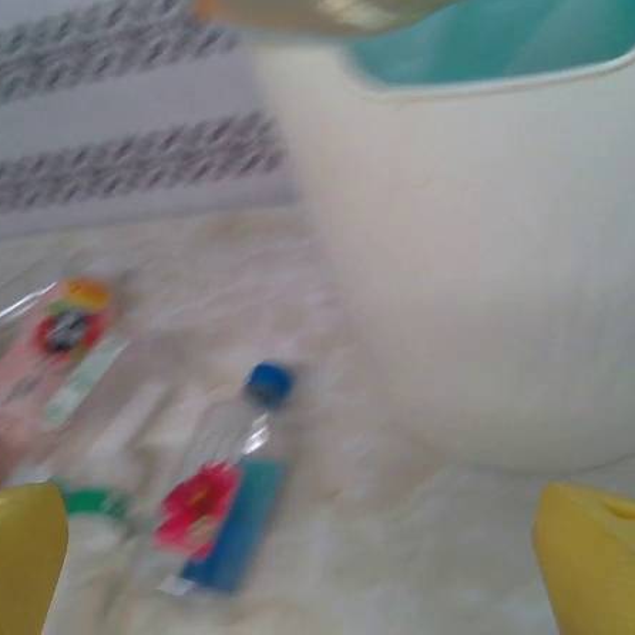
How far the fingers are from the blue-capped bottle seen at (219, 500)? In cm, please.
22
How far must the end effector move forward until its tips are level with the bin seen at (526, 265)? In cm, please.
13
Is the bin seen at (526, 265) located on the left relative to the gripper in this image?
No.
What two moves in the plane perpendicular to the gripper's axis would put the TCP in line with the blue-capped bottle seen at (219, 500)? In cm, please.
4 to the left / 16 down
